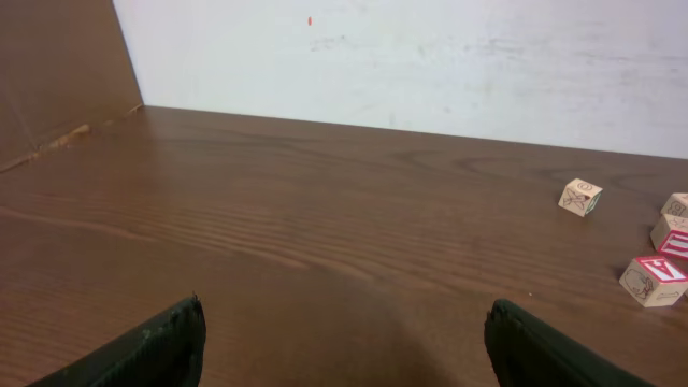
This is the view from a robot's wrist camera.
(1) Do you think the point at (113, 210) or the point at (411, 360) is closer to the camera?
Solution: point at (411, 360)
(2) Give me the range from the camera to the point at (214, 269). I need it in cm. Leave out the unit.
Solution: 32.2
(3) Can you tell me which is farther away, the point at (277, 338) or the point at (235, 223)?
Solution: point at (235, 223)
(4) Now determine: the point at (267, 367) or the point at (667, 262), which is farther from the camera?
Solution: point at (667, 262)
